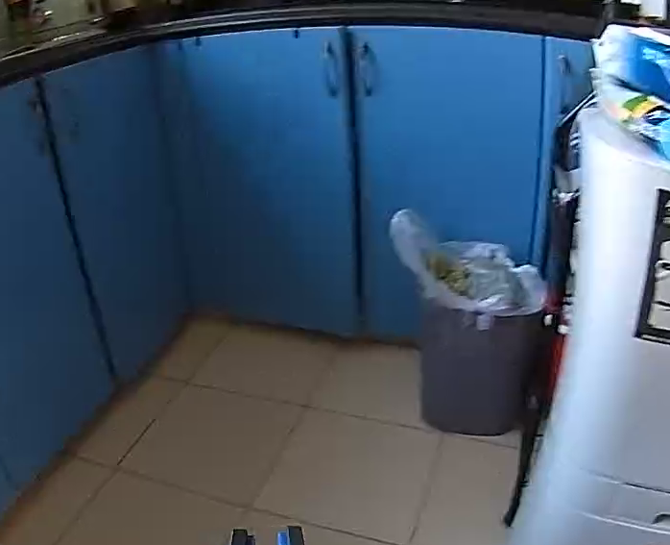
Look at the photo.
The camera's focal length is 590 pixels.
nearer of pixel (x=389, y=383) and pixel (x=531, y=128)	pixel (x=531, y=128)
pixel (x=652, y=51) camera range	42.5 centimeters
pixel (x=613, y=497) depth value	55.3 centimeters
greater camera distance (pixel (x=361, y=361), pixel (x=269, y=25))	pixel (x=361, y=361)
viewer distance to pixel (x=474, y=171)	116.8 centimeters
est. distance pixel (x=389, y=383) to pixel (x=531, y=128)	63.9 centimeters
